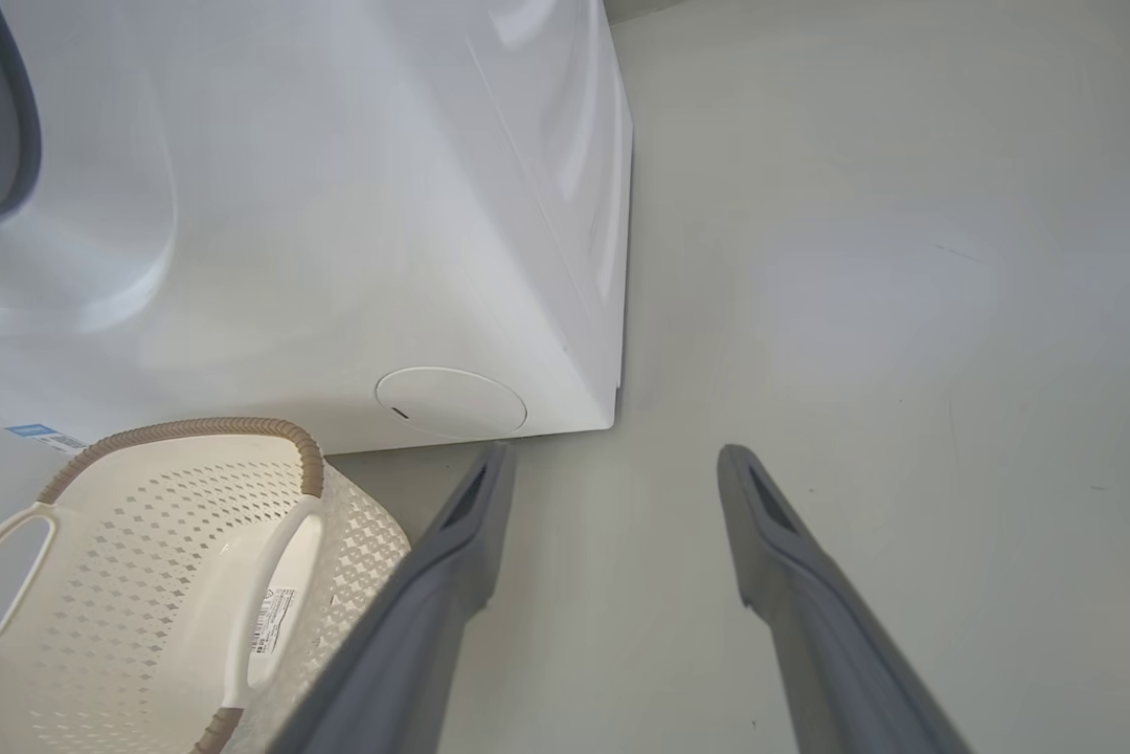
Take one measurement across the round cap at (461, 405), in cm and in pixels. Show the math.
Real size ≈ 10.8 cm
Endpoints: (378, 382), (522, 423)
Size in pixels = √((522 - 378)² + (423 - 382)²) = 150 px
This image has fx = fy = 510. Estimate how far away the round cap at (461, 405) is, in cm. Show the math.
Distance = focal length × real size / size in pixels = 510 × 10.8 / 150 = 36.7 cm
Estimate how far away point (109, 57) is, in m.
0.186
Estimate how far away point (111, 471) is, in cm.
39.7
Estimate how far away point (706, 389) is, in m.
0.416
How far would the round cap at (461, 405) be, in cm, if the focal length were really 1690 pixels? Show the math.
Distance = focal length × real size / size in pixels = 1690 × 10.8 / 150 = 121.7 cm
